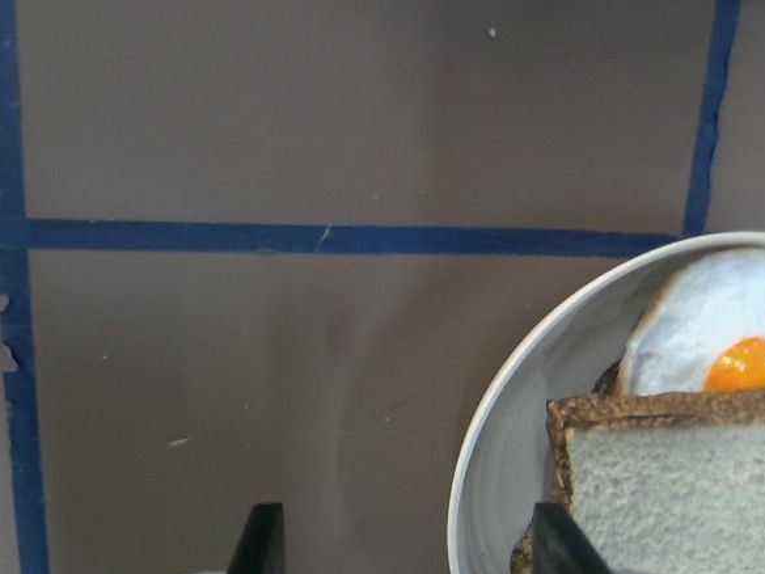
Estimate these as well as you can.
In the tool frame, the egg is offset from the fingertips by 4.2 inches to the right, 1.7 inches up and 2.3 inches forward.
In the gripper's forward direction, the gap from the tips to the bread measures 1.8 inches.
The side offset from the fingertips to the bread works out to 3.6 inches to the right.
